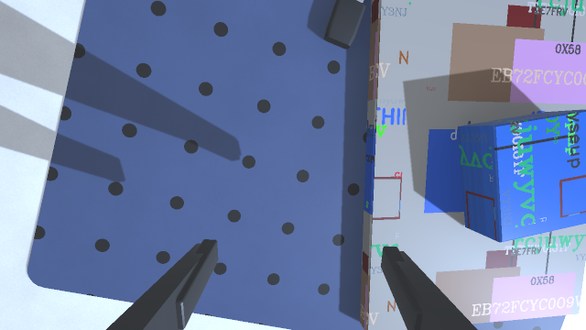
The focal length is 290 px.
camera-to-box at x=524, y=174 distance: 5.9 inches
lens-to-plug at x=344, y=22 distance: 6.3 inches
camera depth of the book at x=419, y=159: 6.7 inches
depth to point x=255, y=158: 6.6 inches
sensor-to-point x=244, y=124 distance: 6.5 inches
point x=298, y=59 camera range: 6.5 inches
